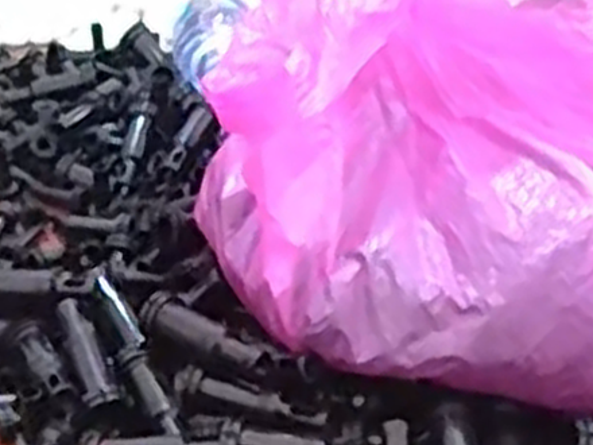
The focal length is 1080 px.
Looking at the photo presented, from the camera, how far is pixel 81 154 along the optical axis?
2.251 ft

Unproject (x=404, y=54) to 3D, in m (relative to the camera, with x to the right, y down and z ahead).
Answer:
(0.049, -0.077, 0.525)

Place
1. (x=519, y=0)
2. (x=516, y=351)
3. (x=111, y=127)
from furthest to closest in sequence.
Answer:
(x=111, y=127) > (x=519, y=0) > (x=516, y=351)

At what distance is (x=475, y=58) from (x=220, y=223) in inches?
5.47

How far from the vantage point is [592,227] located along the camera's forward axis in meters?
0.464

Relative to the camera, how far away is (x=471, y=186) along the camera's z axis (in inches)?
19.23

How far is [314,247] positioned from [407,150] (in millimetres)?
84

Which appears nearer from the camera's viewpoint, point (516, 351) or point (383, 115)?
point (516, 351)

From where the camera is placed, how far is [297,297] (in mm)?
458

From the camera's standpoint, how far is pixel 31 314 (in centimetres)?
51.9

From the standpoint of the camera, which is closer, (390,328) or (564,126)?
(390,328)

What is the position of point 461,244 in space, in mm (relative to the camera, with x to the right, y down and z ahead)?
(68, 10, 470)

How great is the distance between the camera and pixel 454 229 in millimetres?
474

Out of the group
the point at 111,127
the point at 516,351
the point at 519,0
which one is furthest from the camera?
the point at 111,127

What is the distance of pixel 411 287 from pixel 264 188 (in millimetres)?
74

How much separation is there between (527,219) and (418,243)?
4.5 cm

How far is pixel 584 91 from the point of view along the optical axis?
1.739 feet

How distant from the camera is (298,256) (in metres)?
0.460

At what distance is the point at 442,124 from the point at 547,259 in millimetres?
94

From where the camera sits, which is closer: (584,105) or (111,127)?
(584,105)

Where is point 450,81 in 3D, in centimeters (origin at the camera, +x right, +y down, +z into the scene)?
(7.0, -6.4, 52.5)

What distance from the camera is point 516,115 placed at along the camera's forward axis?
530 mm

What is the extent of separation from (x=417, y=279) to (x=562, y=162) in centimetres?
8.8
